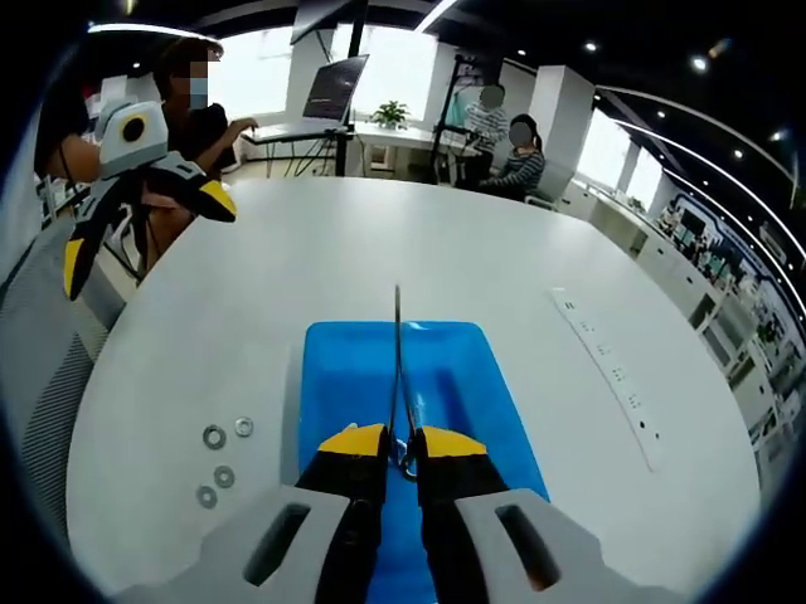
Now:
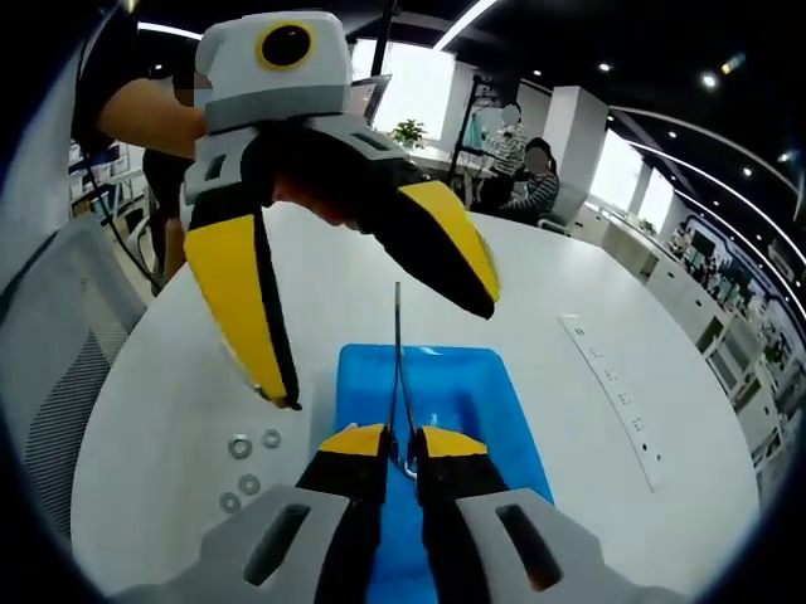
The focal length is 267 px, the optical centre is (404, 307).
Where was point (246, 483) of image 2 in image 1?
[221, 475]
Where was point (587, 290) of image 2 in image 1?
[576, 263]
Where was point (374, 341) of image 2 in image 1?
[351, 318]
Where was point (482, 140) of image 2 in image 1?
[465, 118]
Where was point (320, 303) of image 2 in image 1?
[294, 285]
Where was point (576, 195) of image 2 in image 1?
[562, 172]
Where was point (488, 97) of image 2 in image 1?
[470, 76]
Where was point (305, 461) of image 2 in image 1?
[281, 450]
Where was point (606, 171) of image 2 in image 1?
[593, 149]
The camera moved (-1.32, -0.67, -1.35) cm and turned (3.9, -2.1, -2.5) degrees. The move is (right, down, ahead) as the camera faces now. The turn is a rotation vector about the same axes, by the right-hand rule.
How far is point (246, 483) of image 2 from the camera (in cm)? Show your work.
Same point in image 1: (221, 475)
Lens distortion: too large to triangulate
Depth ≈ 12.8 cm
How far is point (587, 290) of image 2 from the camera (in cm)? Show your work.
Same point in image 1: (576, 263)
Lens distortion: too large to triangulate
Depth ≈ 46.2 cm
